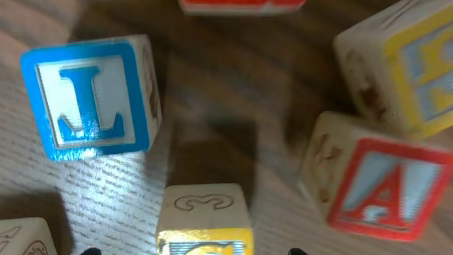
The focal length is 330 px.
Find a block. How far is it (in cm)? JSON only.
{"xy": [204, 230], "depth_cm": 9.8}
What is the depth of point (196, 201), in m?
0.114
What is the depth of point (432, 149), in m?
0.088
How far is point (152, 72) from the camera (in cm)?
10.4
